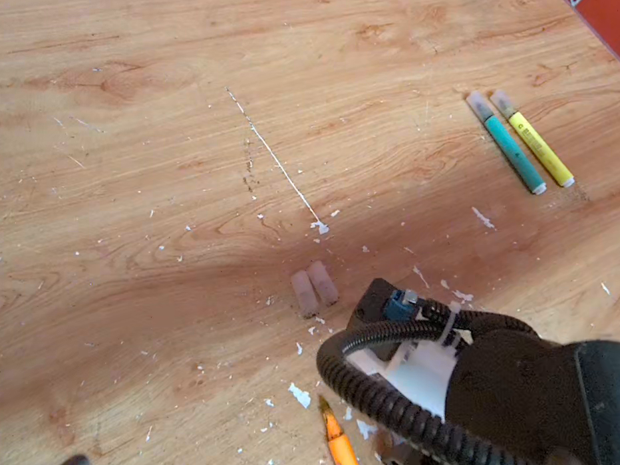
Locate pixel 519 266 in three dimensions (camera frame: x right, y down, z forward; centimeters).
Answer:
(20.9, 3.1, 44.6)

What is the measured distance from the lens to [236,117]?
0.452 metres

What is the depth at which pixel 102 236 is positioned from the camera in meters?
0.369

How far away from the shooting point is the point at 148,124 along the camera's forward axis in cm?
42.6

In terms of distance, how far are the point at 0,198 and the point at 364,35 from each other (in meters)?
0.420

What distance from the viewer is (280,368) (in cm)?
35.4

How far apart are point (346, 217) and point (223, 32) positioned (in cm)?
24.8

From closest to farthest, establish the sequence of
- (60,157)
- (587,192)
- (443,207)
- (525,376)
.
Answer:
(525,376)
(60,157)
(443,207)
(587,192)

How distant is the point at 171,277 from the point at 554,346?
0.289m

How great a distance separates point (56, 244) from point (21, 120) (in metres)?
0.122

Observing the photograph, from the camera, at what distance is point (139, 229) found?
1.241ft

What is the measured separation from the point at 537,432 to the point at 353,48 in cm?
47.2

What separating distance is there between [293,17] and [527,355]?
481mm

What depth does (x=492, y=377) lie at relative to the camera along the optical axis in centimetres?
16.9

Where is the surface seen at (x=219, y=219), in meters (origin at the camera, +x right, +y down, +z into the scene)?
(-0.080, -0.012, 0.398)

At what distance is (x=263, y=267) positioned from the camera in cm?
38.7

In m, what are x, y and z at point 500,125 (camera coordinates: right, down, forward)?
(0.219, -0.115, 0.511)

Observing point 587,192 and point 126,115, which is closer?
point 126,115

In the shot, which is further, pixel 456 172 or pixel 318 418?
pixel 456 172

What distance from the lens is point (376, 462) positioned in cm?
33.9

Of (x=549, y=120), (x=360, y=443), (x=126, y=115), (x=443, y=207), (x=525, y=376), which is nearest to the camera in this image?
(x=525, y=376)

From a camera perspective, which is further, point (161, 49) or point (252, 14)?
point (252, 14)

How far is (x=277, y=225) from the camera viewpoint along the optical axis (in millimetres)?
408
